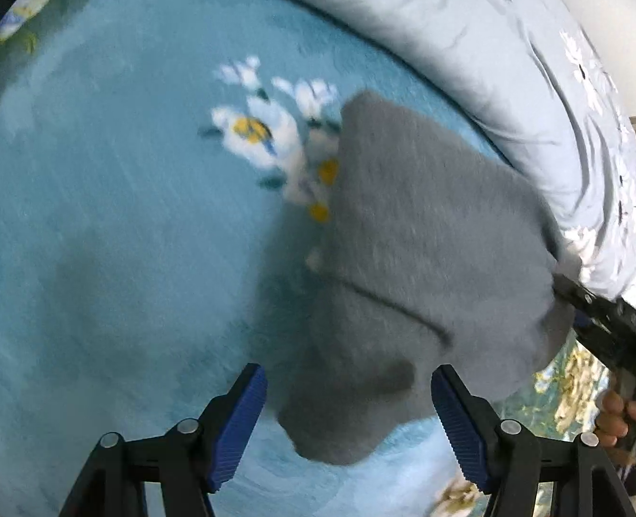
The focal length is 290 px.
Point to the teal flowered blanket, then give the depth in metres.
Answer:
(103,240), 0.130 metres

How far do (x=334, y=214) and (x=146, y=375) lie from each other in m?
0.135

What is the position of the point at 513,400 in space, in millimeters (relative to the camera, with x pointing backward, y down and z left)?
(-256, 161, -226)

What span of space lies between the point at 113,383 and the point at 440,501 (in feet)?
1.152

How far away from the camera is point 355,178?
5.35 inches

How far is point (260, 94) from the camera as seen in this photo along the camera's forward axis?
0.521 feet

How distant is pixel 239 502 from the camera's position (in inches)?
6.38

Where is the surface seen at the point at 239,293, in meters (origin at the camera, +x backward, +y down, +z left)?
(-0.156, 0.018, 0.043)

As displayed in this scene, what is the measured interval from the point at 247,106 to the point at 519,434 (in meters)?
0.198

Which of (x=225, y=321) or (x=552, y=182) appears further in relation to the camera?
(x=552, y=182)

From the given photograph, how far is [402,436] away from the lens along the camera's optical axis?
0.668ft

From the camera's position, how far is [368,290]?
5.15 inches

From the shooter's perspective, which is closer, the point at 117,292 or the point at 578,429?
the point at 117,292

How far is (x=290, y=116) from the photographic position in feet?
0.542

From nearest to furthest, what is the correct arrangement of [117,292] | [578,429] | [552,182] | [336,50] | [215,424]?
[215,424], [117,292], [336,50], [552,182], [578,429]

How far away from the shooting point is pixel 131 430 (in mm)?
131

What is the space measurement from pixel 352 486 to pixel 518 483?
0.208 metres

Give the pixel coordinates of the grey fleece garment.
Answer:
[418, 259]

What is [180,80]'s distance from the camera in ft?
0.466
